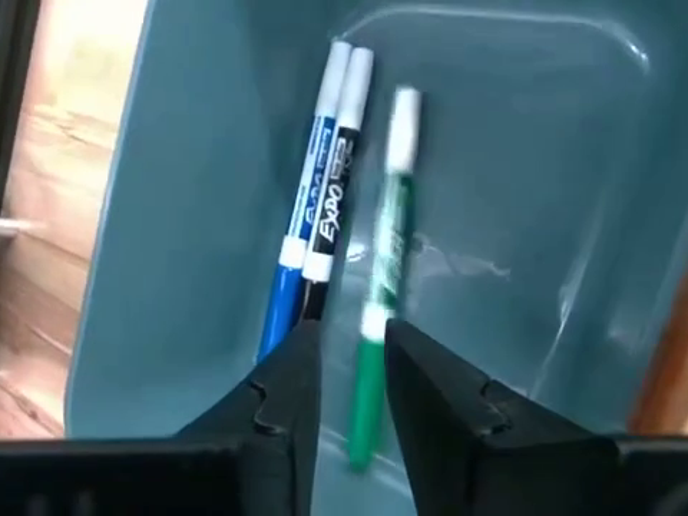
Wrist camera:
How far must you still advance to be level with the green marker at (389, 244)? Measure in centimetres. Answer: About 6.9 cm.
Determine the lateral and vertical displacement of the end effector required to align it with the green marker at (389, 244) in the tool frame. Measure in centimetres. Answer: Right by 2.0 cm and up by 0.0 cm.
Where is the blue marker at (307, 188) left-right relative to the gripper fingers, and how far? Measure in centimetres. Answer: Left by 1.1 cm.
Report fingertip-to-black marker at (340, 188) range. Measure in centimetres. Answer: About 8.3 cm.
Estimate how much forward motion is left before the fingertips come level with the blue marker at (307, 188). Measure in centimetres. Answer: About 8.4 cm.
